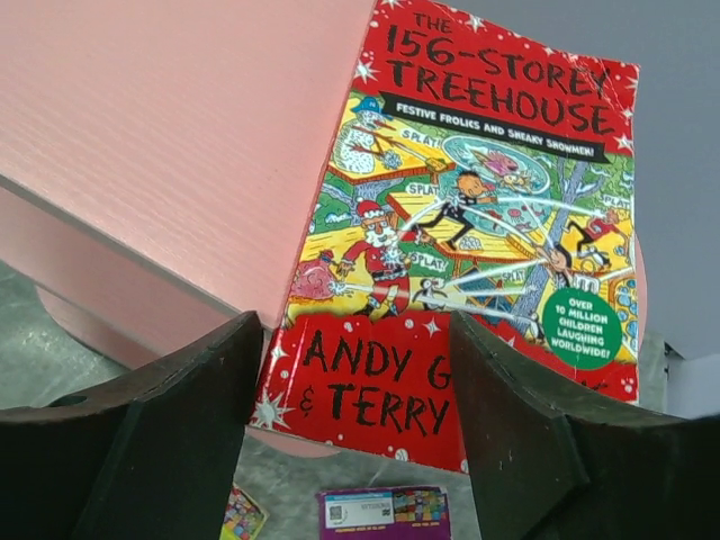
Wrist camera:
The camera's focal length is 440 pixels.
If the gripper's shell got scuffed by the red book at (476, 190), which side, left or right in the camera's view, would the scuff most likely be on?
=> right
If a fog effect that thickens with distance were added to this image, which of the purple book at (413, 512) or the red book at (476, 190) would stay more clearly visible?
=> the red book
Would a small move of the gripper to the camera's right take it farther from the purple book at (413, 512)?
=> no
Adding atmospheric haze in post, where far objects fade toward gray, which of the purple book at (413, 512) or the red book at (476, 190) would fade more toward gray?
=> the purple book
